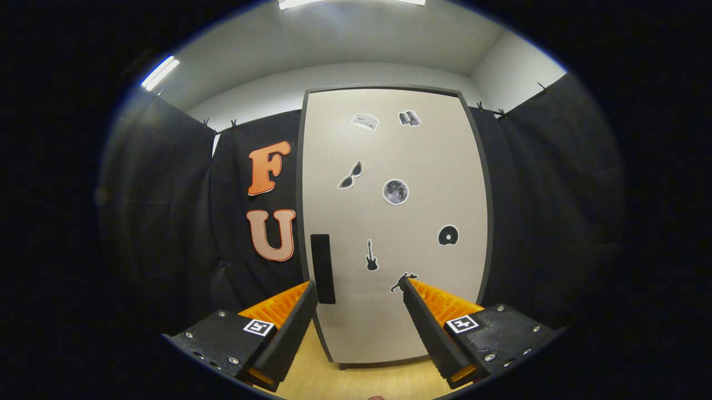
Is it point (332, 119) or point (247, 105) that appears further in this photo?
point (247, 105)

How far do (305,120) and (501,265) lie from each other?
126.4 cm

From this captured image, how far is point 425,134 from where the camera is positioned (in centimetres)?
34.9

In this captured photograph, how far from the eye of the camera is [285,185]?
0.869 meters

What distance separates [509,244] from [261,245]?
4.743ft

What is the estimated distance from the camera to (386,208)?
341 millimetres

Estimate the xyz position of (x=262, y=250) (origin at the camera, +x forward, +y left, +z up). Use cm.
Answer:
(84.9, 52.4, -26.7)

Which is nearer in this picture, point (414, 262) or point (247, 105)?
point (414, 262)

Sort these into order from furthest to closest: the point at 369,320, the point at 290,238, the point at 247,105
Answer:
the point at 247,105, the point at 290,238, the point at 369,320

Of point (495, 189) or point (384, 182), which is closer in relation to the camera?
point (384, 182)

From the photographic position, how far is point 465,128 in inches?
13.15

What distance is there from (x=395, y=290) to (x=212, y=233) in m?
1.036

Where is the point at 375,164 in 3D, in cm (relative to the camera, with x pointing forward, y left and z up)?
(34.6, -2.8, 9.5)

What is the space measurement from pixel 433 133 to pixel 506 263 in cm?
106.0

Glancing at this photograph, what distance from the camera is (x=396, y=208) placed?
1.117 feet

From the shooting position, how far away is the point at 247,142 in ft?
2.990

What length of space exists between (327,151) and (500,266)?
46.24 inches

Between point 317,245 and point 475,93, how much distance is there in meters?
2.298

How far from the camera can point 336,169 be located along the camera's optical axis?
346mm

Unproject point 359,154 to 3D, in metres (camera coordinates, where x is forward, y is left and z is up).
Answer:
(0.348, 0.002, 0.121)

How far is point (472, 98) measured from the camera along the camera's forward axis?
52.18 inches

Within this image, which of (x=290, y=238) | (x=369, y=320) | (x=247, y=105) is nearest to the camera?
(x=369, y=320)

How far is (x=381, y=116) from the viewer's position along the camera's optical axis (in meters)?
0.353
